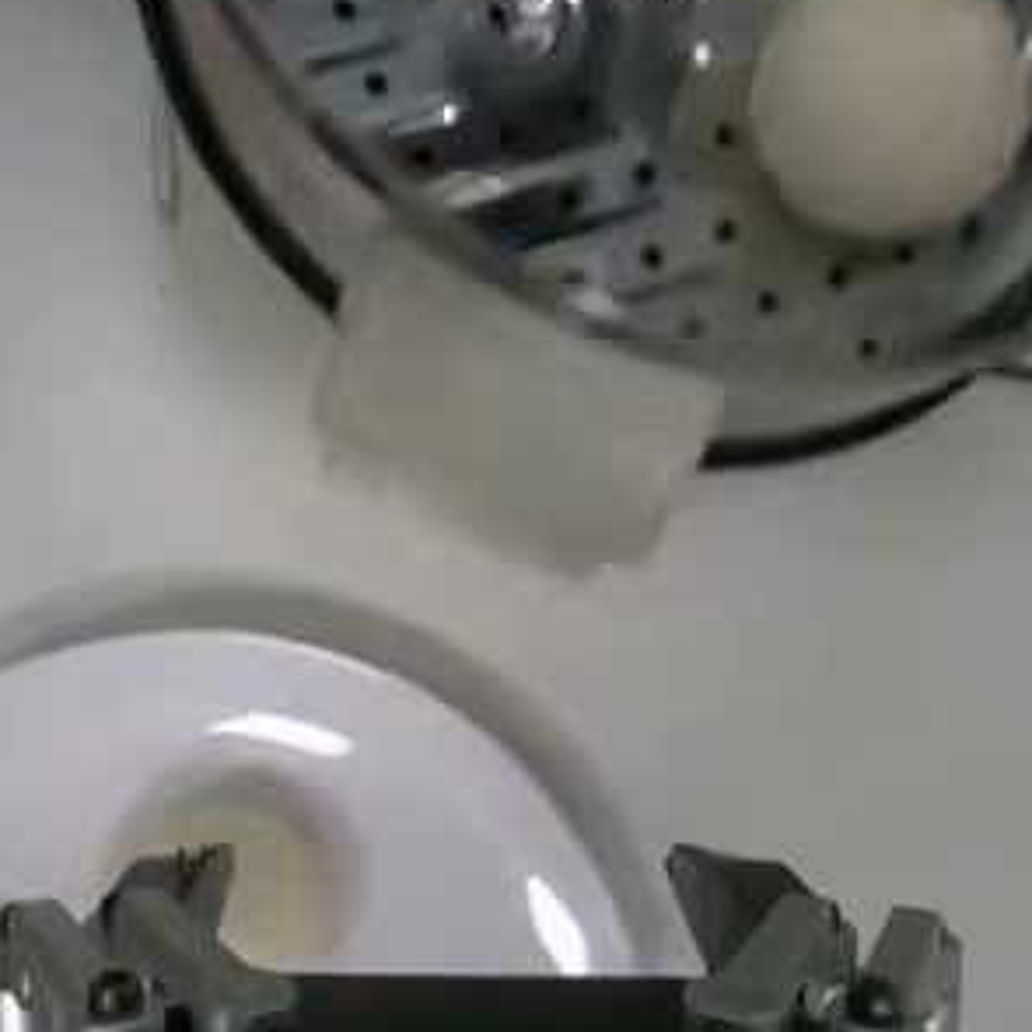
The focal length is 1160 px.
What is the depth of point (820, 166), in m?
0.315
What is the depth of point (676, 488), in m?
0.254
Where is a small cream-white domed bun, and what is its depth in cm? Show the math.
Location: (890, 103)
Edge pixels: (750, 97), (1030, 97)
Size in the image = 1030 - 750 = 280 px
Actual size: about 7.2 cm
Distance = focal length * actual size / size in the image = 1160 * 7.2 / 280 = 29.8 cm
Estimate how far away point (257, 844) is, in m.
0.408
